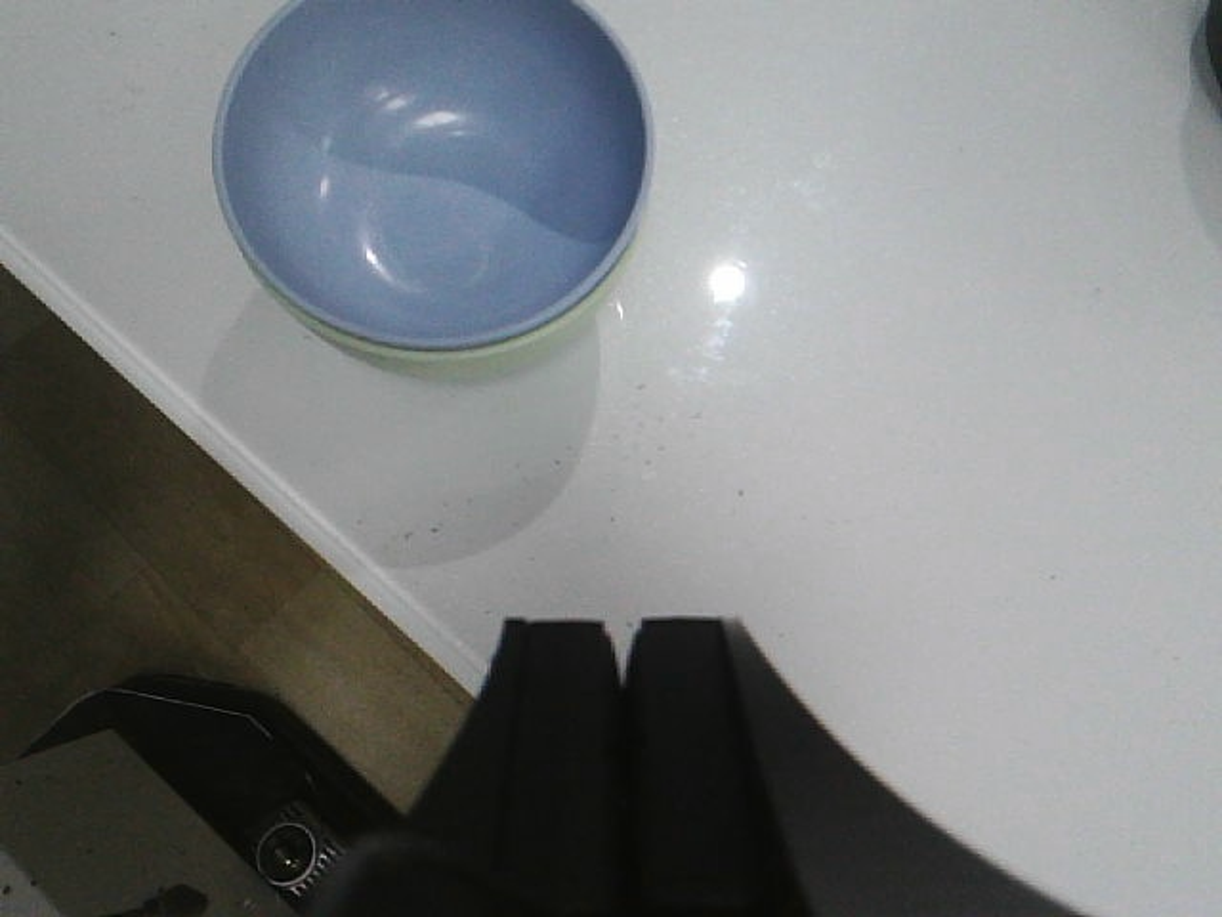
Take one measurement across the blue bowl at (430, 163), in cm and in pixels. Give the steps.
Actual size ~ 13.1 cm
Edge pixels: (214, 175), (646, 175)
Size in the image = 646 - 214 = 432 px
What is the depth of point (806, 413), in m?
0.347
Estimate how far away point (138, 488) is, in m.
1.060
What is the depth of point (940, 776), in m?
0.301
